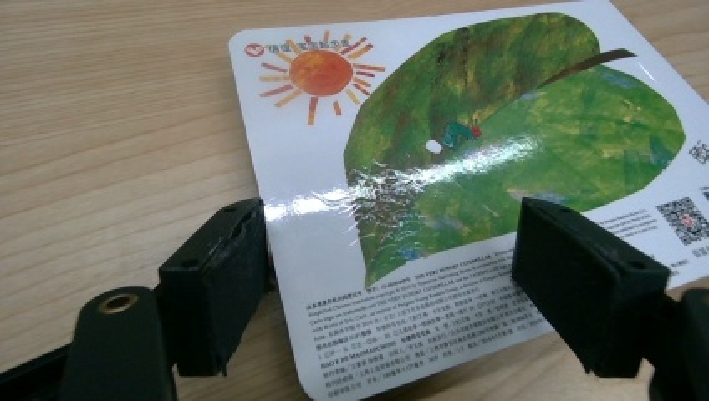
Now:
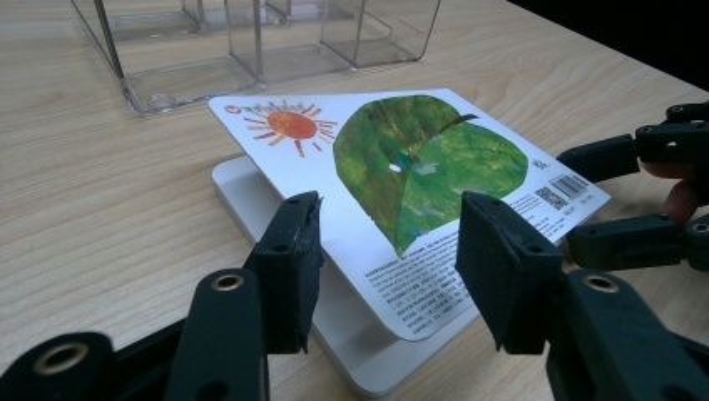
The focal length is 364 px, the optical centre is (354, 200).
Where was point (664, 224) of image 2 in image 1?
moved
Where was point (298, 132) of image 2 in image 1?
moved
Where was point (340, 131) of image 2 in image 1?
moved
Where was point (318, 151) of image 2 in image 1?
moved
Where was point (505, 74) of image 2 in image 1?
out of view
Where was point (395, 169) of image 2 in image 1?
moved
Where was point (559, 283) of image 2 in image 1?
on the gripper
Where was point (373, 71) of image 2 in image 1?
out of view
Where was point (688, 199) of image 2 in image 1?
out of view
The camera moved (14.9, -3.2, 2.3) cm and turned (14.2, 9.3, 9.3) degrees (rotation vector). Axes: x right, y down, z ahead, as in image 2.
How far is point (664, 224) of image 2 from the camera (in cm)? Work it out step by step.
Same point in image 1: it moved, so can't triangulate
Depth by eye ≈ 15.1 cm
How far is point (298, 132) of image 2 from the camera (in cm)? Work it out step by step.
Same point in image 1: it moved, so can't triangulate
Depth by eye ≈ 13.5 cm
